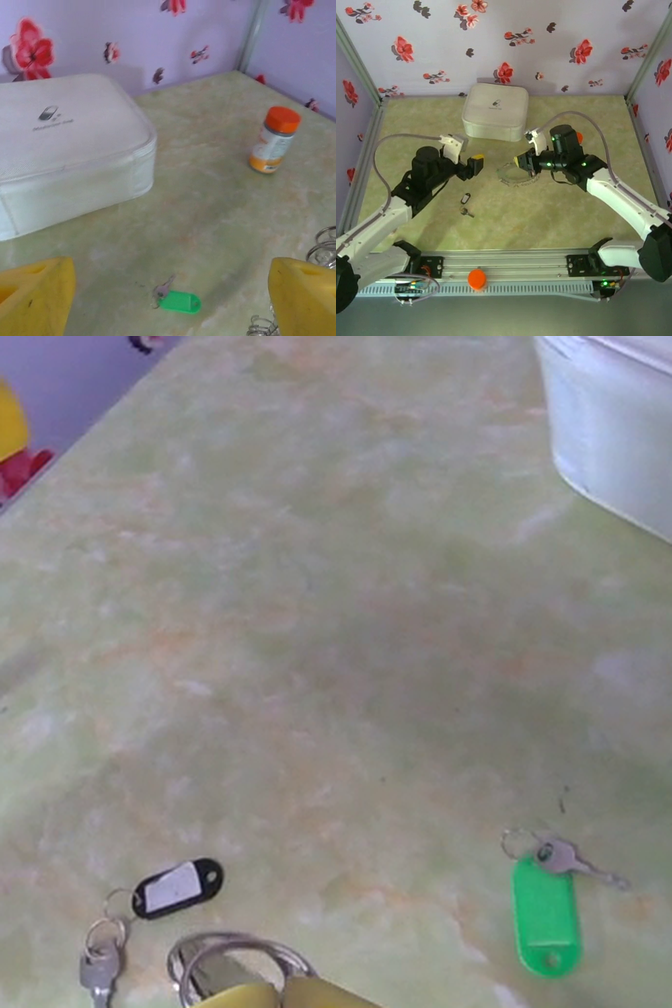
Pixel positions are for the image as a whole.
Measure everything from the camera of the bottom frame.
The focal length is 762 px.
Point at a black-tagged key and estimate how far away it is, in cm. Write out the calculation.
Pixel: (178, 889)
Edge pixels: (132, 903), (222, 872)
Apparent size = sqrt((222 - 132)**2 + (903 - 872)**2) = 95 px
True size ~ 4.8 cm
Distance = focal length * true size / apparent size = 762 * 4.8 / 95 = 38.5 cm
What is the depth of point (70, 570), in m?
0.54
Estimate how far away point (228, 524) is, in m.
0.49
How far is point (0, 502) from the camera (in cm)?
70.7
